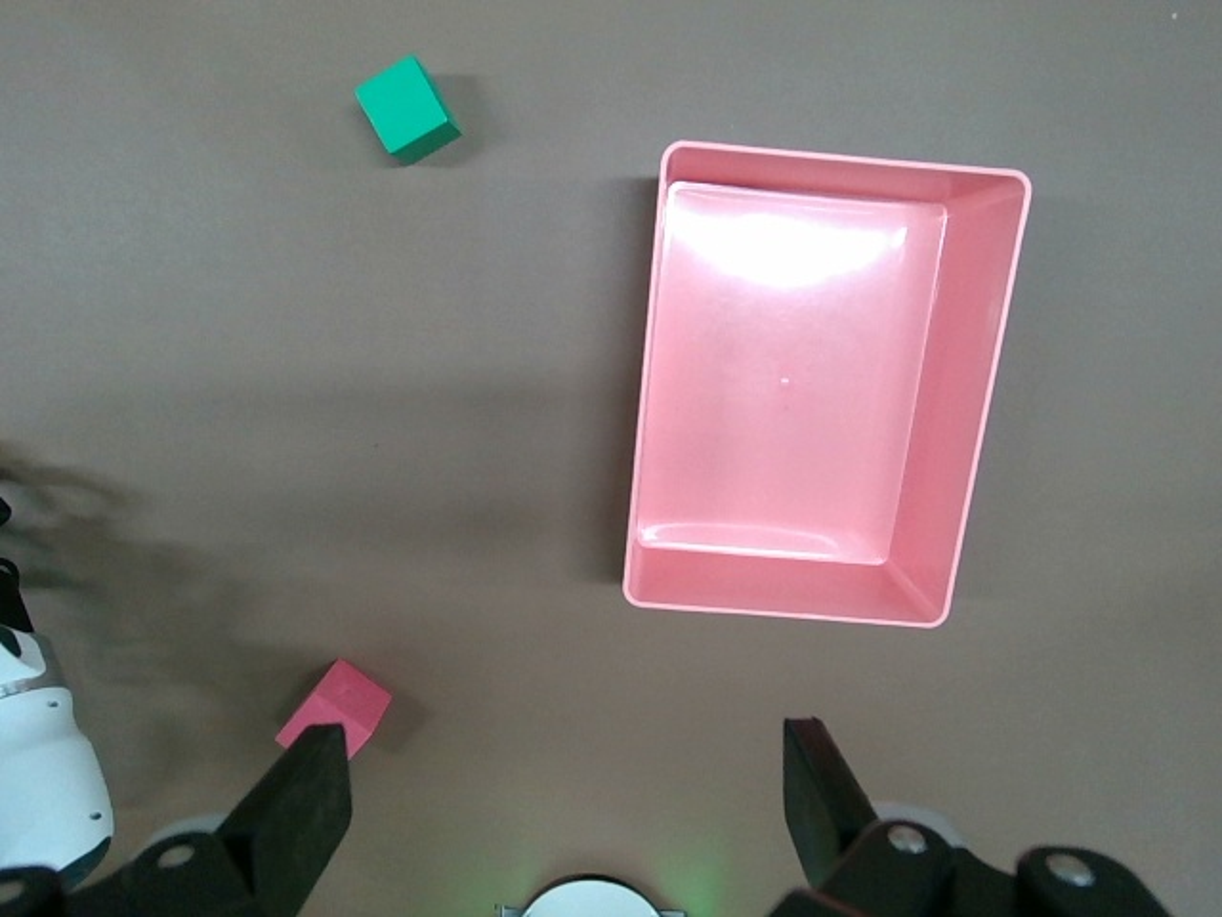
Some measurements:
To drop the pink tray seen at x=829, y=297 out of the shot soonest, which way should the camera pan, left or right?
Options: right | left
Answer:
left
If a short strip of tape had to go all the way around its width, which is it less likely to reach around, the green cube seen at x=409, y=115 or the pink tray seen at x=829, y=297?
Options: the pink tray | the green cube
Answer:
the pink tray
